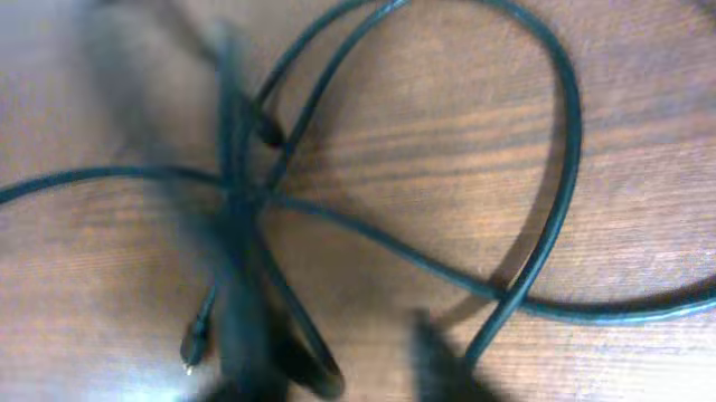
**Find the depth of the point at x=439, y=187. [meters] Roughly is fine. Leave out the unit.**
0.17

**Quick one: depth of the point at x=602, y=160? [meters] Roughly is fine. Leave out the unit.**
0.14

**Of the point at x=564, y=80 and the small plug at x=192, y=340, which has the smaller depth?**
point at x=564, y=80

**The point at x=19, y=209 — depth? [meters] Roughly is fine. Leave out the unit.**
0.30

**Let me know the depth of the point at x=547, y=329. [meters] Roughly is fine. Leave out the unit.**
0.14

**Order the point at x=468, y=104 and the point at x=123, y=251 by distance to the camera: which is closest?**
point at x=468, y=104

